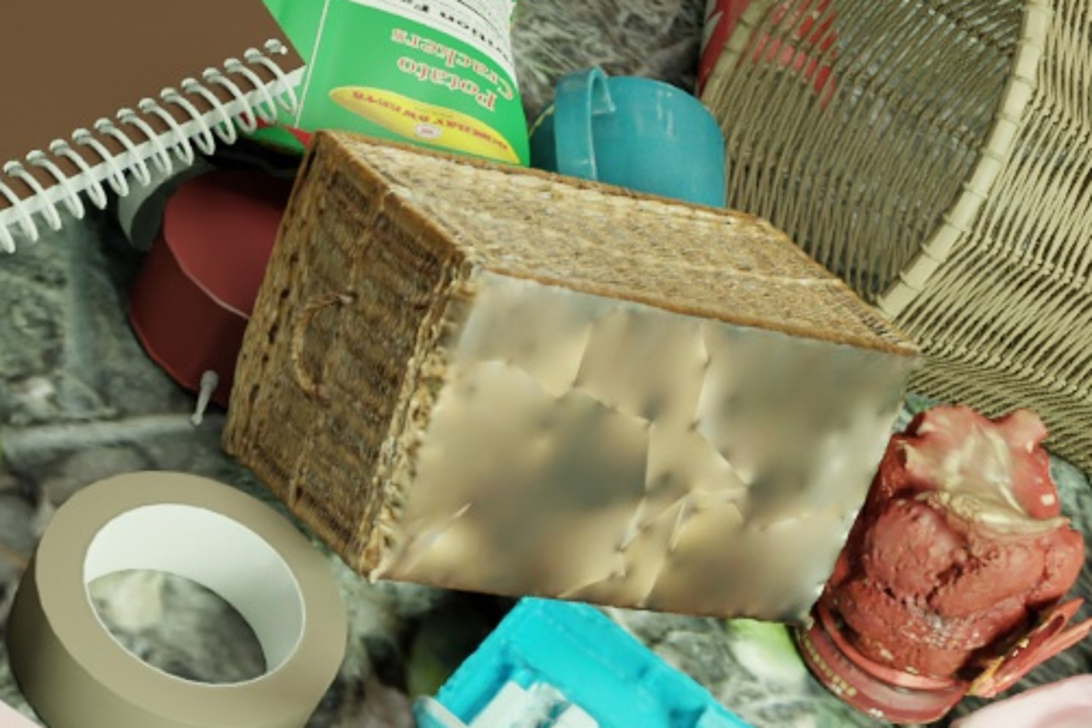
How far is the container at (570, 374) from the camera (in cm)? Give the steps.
Edges: (245, 325), (881, 459)
Actual size ~ 21.1 cm
Size in pixels = sqrt((881 - 245)**2 + (459 - 325)**2) = 650 px
Focal length ~ 2000 px
Depth = focal length * actual size / size in pixels = 2000 * 21.1 / 650 = 64.9 cm
